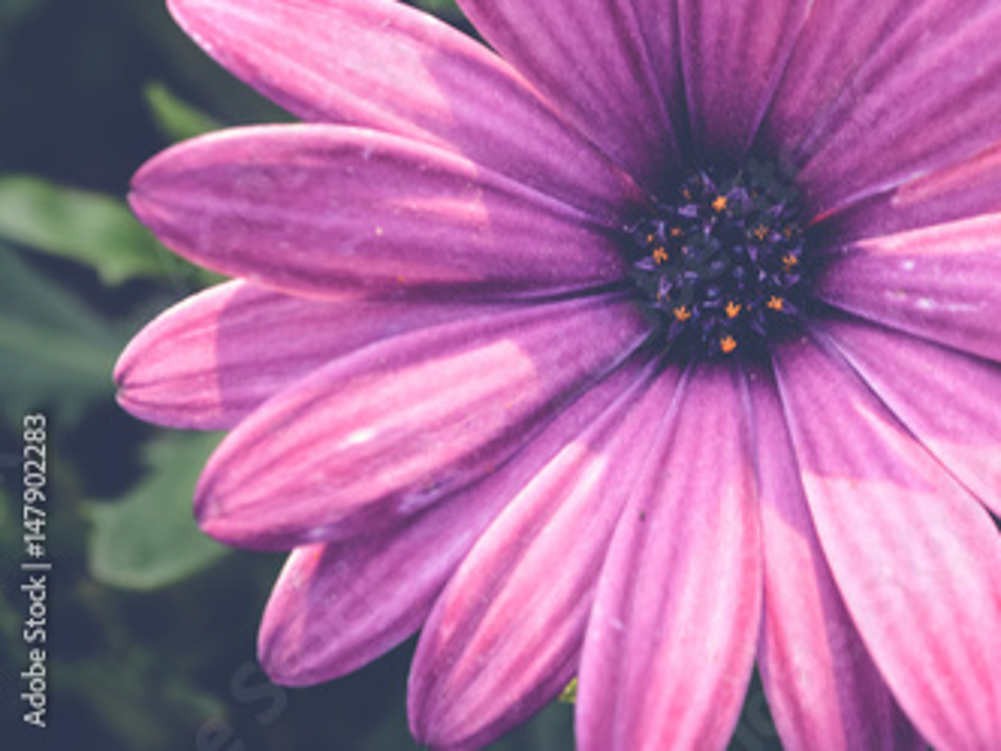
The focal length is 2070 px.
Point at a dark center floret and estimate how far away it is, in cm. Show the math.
Location: (722, 260)
Opposite edges: (691, 354), (755, 161)
Span in pixels = sqrt((755 - 691)^2 + (354 - 161)^2) = 203 px
Actual span ≈ 1.1 cm
Distance = focal length * actual span / span in pixels = 2070 * 1.1 / 203 = 11.2 cm
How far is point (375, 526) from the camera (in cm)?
9.4
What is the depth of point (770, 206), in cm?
11.6
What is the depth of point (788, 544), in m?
0.099
